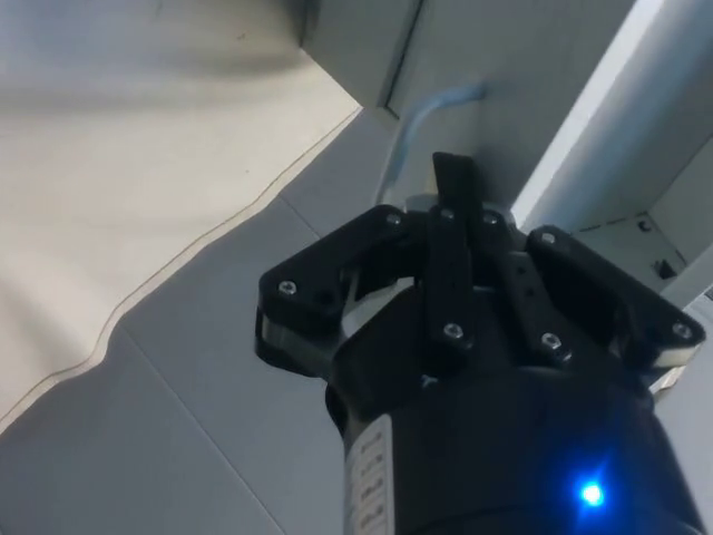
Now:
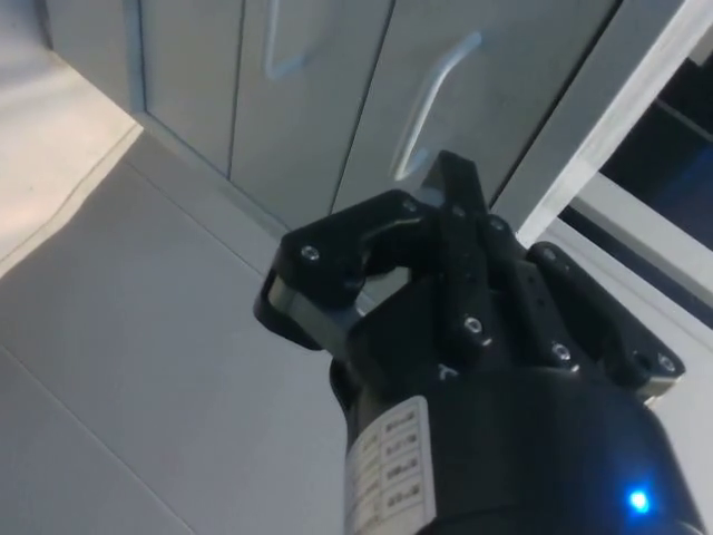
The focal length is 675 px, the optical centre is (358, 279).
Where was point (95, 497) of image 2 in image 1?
[196, 488]
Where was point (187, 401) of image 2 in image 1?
[293, 408]
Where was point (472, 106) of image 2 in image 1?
out of view
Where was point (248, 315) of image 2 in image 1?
hidden
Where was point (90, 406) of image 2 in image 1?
[202, 400]
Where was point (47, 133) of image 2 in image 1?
[273, 123]
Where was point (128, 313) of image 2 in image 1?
[247, 317]
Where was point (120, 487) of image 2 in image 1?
[221, 482]
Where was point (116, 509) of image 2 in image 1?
[214, 503]
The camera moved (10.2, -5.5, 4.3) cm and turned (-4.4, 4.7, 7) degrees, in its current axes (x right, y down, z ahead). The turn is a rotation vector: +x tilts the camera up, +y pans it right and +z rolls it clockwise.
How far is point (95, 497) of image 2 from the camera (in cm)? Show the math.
In image 1: (196, 488)
Lens distortion: small
With the camera's turn undone = (196, 488) rotated by (4.4, -4.7, -7) degrees = (164, 458)
Shift in x = 164 − 95 = 69 px
Pixels from centre = 164 − 358 = -194 px
Depth = (focal length × move right − pixels from centre × move ahead) ÷ shift = (675 × 10.2 − (-194) × 4.3) ÷ 69 = (6885 − (-834.2)) ÷ 69 = 7719.2 ÷ 69 = 111.9 cm
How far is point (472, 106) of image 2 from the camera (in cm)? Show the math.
In image 1: out of view, so can't triangulate
Estimated depth ≈ 27.3 cm
